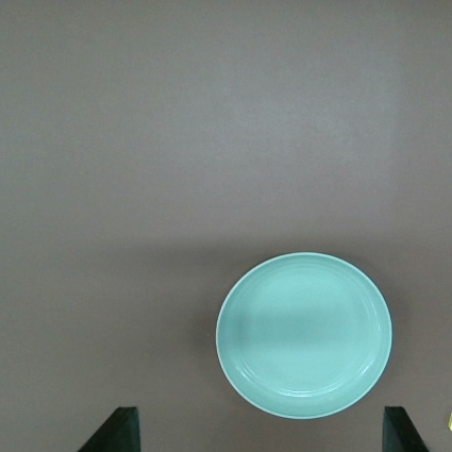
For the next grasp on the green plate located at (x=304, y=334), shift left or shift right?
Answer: Right
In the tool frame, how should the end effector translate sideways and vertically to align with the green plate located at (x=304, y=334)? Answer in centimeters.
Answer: 2.9cm to the right / 5.3cm down
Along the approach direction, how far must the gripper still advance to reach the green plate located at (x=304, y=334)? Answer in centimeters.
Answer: 31.7cm
